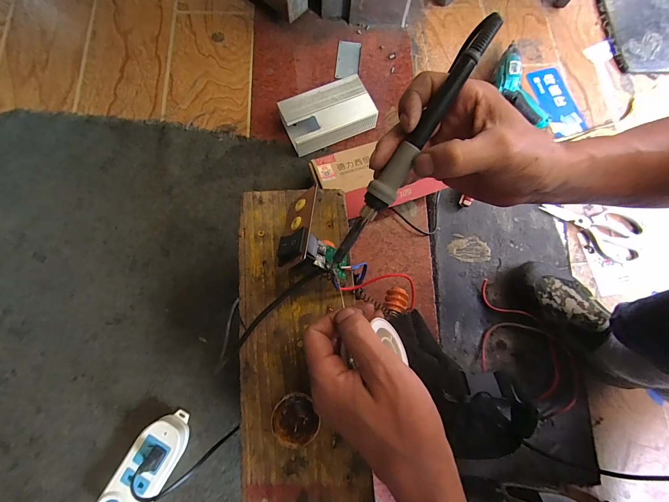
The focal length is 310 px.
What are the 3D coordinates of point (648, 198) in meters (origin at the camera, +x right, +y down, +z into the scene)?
(0.295, -0.049, 0.292)

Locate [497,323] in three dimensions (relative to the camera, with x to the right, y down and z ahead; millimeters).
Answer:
(283, 126, 541)

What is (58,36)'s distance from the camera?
57.4 cm

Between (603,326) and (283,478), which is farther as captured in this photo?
(603,326)

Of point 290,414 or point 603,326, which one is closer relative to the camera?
point 290,414

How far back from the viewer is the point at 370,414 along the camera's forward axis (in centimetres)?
18.2

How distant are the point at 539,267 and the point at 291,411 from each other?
19.20 inches

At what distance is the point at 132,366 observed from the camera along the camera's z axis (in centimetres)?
44.7

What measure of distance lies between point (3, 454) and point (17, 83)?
595 mm

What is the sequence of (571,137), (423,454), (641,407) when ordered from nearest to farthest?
(423,454), (641,407), (571,137)

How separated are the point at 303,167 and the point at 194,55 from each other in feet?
1.00

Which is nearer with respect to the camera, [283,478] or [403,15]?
[283,478]

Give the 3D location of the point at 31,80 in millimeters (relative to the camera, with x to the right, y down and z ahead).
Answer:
(-537, -303, 551)

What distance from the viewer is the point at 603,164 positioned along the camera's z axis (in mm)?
252

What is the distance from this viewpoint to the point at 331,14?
23.57 inches

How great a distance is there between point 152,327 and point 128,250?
0.13 m

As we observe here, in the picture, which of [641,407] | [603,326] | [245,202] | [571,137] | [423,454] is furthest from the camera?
[571,137]

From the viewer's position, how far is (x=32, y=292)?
46.6cm

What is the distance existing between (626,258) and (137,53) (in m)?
0.99

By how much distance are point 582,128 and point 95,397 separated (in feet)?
3.26

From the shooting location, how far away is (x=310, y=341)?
22.4 centimetres

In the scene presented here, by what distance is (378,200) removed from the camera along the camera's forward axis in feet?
0.76

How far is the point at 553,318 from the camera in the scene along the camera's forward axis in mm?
502
